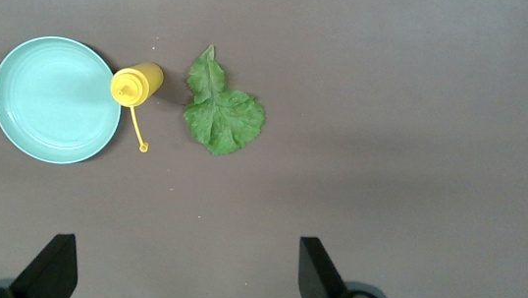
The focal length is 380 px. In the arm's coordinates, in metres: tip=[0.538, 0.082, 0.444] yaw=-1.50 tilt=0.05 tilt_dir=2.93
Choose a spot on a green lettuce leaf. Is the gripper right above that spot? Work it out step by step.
Green lettuce leaf: at (226, 119)
Going straight down, the gripper lands at: (210, 99)
Error right in the picture ≈ 0.024 m
Error up in the picture ≈ -0.033 m
Picture right, in the arm's axes = (cos(yaw), sin(yaw)) = (cos(-1.50), sin(-1.50)) = (0.071, -0.997)
Picture up, in the arm's axes = (-sin(yaw), cos(yaw)) = (0.997, 0.071)
Move = error right * picture right + error up * picture up = 0.024 * (0.071, -0.997) + (-0.033) * (0.997, 0.071) = (-0.031, -0.026) m
Target = tip + move = (0.538, 0.082) + (-0.031, -0.026) = (0.507, 0.056) m
Distance to move = sqrt((-0.031)^2 + (-0.026)^2) = 0.040 m
Lined up (within 0.02 m)? 0.040 >= 0.02, so no
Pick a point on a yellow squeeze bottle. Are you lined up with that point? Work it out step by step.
Yellow squeeze bottle: at (136, 83)
Going straight down, the gripper lands at: (210, 99)
Error right in the picture ≈ -0.083 m
Error up in the picture ≈ 0.042 m
Picture right, in the arm's axes = (cos(yaw), sin(yaw)) = (cos(-1.50), sin(-1.50)) = (0.071, -0.997)
Picture up, in the arm's axes = (-sin(yaw), cos(yaw)) = (0.997, 0.071)
Move = error right * picture right + error up * picture up = -0.083 * (0.071, -0.997) + 0.042 * (0.997, 0.071) = (0.036, 0.086) m
Target = tip + move = (0.538, 0.082) + (0.036, 0.086) = (0.574, 0.168) m
Distance to move = sqrt(0.036^2 + 0.086^2) = 0.093 m
Lined up (within 0.02 m)? 0.093 >= 0.02, so no
